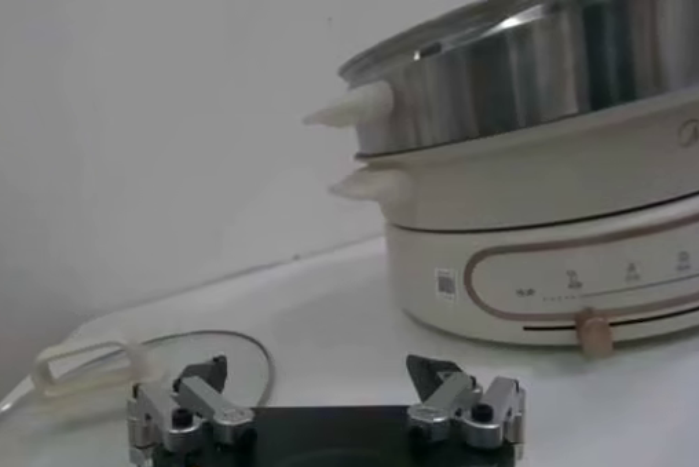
### I'd like to know the width of the handle near x=52, y=386. I need it in inches.
1.7 in.

### how far between the handle near x=52, y=386 and the lid near x=44, y=455
I need it in inches.
2.3 in.

### How far away does the handle near x=52, y=386 sit from the point where this was shot (inches)?
15.2 in.

### From where this photo was taken, how far away is the lid near x=44, y=455 (inches)?
13.7 in.

